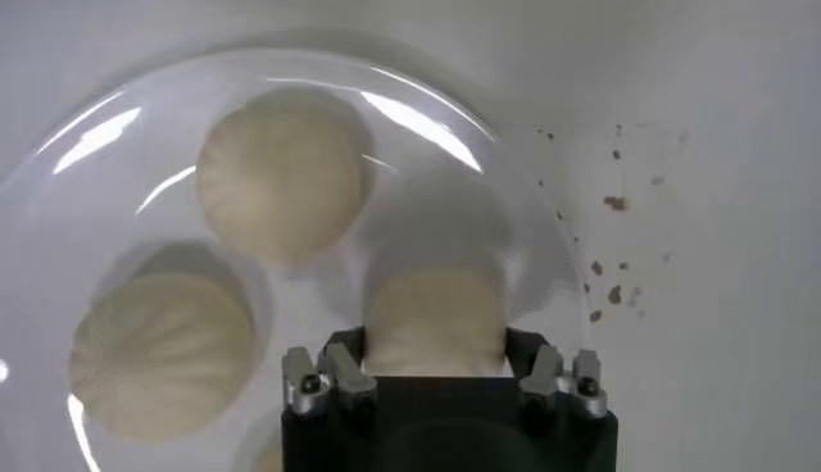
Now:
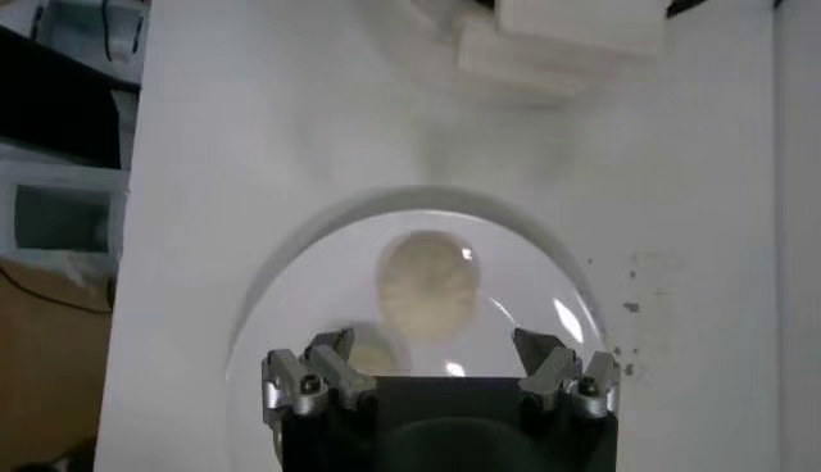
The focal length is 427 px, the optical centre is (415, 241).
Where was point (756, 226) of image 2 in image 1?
[798, 77]
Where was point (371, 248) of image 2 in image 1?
[197, 121]
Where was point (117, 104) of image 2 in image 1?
out of view
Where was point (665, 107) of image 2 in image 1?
out of view
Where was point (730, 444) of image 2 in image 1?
[760, 391]
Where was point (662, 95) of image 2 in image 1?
out of view
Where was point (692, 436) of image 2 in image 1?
[706, 384]
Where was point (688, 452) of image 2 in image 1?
[701, 406]
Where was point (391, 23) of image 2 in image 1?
out of view
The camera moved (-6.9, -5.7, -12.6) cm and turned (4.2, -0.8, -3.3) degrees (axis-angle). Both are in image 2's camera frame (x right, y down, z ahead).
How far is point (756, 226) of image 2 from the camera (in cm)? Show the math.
In image 1: (798, 77)
Lens distortion: small
Corrected for the turn = (798, 77) rotated by (-4.2, 0.8, 3.3) degrees = (808, 132)
Disparity in y = 132 − 226 = -94 px
Pixels from centre = 132 − 241 = -109 px
Depth = (focal length × move down − pixels from centre × move ahead) ÷ disparity = (427 × (-5.7) − (-109) × (-12.6)) ÷ (-94) = (-2433.9 − 1373.4) ÷ (-94) = -3807.3 ÷ (-94) = 40.5 cm
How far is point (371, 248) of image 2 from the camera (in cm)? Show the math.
In image 1: (197, 121)
Lens distortion: small
Corrected for the turn = (197, 121) rotated by (-4.2, 0.8, 3.3) degrees = (215, 143)
Disparity in x = 215 − 371 = -156 px
Pixels from centre = 215 − 415 = -200 px
Depth = (focal length × move right − pixels from centre × move ahead) ÷ disparity = (427 × (-6.9) − (-200) × (-12.6)) ÷ (-156) = (-2946.3 − 2520) ÷ (-156) = -5466.3 ÷ (-156) = 35.0 cm
